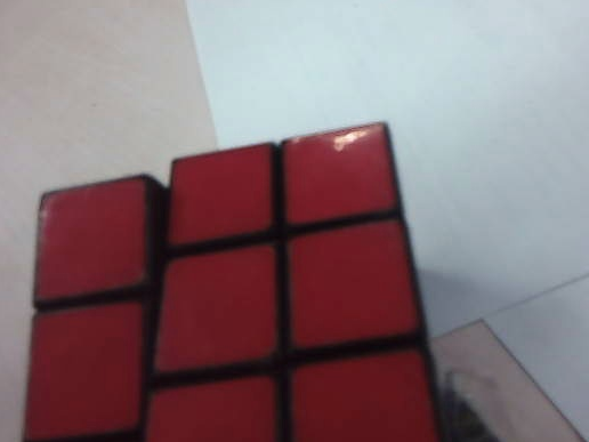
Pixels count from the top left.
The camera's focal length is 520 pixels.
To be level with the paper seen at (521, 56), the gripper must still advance 96 millimetres.
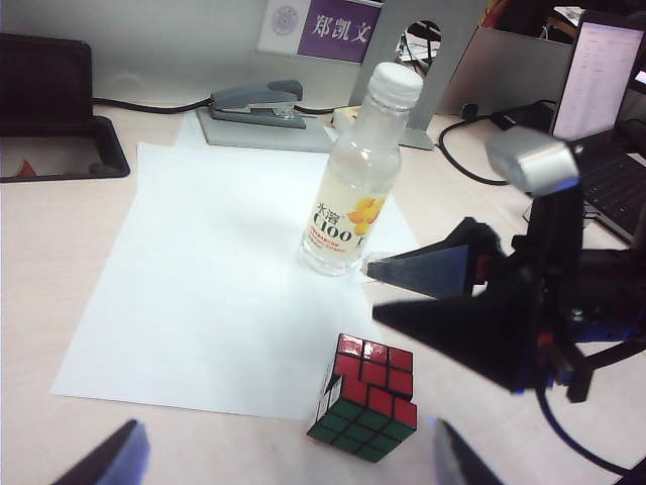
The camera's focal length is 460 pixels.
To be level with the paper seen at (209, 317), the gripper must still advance 239 millimetres.
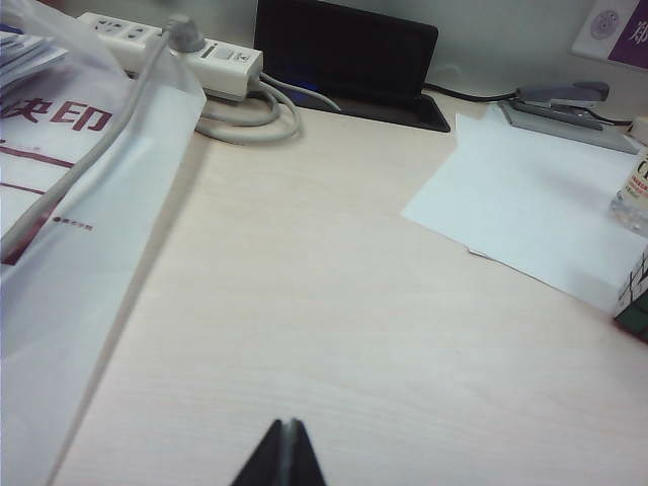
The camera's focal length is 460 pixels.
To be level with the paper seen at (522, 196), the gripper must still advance 364 millimetres.
